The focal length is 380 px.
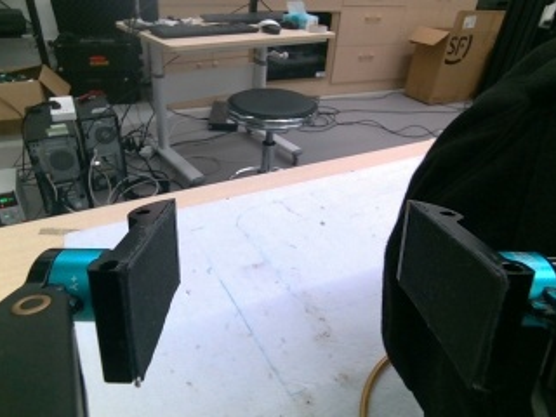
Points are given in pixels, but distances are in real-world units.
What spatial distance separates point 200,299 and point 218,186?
21.7 cm

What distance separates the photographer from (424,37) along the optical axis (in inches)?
116.88

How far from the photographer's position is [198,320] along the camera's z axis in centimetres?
31.6

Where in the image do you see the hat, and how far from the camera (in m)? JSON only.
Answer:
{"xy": [530, 174], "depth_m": 0.127}

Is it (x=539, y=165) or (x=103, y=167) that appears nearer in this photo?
(x=539, y=165)

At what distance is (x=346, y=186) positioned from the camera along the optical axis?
20.78 inches

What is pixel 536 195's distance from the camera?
0.124 metres

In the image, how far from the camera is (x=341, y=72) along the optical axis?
119.96 inches

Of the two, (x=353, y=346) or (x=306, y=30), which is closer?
(x=353, y=346)

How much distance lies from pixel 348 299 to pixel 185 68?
171.1 cm

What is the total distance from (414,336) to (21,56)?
9.599 feet

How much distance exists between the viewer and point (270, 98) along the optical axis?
133.8 centimetres

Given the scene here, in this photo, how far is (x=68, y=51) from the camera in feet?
7.551

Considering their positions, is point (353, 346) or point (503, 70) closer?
point (353, 346)

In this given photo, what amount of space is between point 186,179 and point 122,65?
1.300 meters

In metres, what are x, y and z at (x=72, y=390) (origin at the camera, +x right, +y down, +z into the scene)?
(-0.027, 0.024, 0.047)

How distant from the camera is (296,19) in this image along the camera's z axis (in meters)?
1.738

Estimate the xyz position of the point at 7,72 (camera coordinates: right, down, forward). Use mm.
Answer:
(-1585, -801, 2098)
